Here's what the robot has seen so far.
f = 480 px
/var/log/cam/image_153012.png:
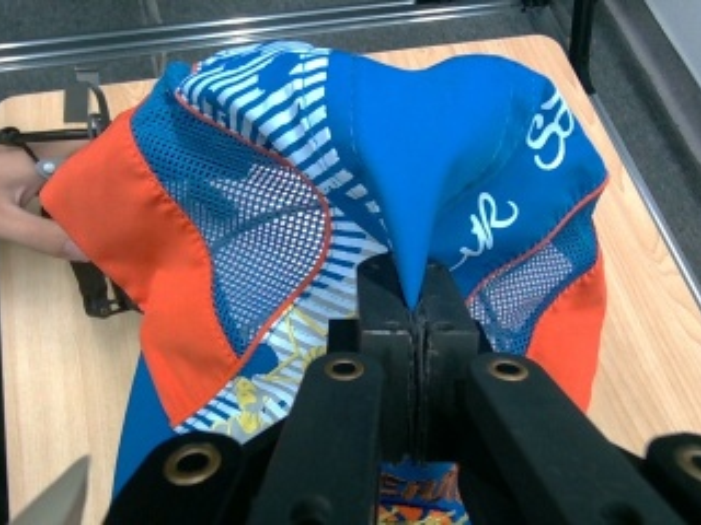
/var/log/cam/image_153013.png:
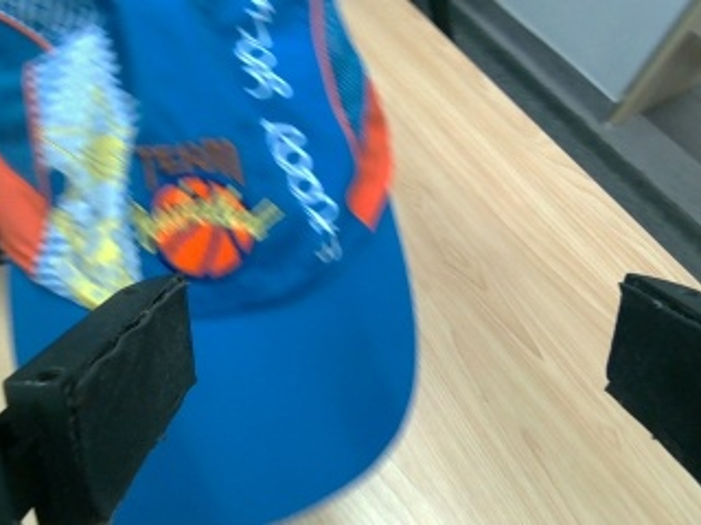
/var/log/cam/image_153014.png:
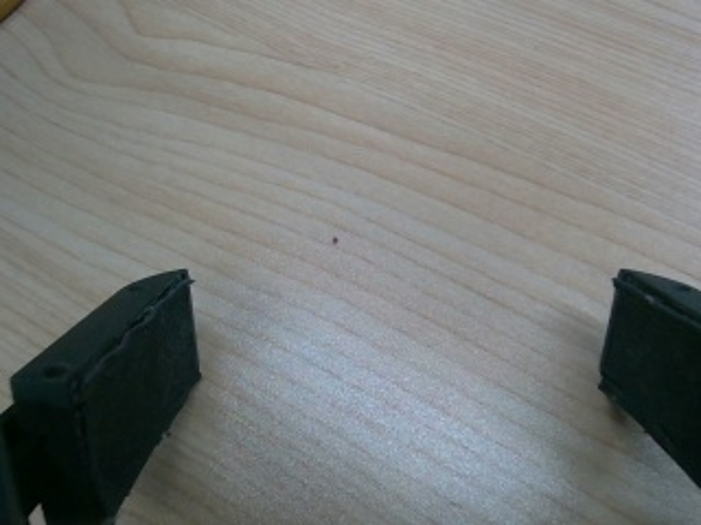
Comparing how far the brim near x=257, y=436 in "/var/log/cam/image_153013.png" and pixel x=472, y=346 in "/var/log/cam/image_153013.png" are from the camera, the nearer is the brim near x=257, y=436 in "/var/log/cam/image_153013.png".
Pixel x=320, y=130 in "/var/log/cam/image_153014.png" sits 13.2 cm from the camera.
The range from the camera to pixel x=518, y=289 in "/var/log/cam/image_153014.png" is 10.9 cm.
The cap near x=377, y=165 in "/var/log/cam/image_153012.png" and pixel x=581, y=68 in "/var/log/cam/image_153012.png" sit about 141.9 cm from each other.
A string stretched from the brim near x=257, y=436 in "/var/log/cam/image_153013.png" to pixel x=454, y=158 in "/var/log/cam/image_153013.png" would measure 39.5 cm.
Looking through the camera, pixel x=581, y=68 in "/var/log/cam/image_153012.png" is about 127.1 cm away.
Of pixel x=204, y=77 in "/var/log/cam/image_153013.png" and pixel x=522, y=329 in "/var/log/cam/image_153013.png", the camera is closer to pixel x=204, y=77 in "/var/log/cam/image_153013.png".
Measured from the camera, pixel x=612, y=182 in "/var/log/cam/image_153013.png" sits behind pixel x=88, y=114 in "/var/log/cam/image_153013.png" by 116.0 cm.
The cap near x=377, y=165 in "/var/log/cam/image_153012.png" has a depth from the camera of 9.9 cm.
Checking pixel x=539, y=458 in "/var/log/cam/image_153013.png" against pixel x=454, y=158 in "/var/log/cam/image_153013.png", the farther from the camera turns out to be pixel x=454, y=158 in "/var/log/cam/image_153013.png".
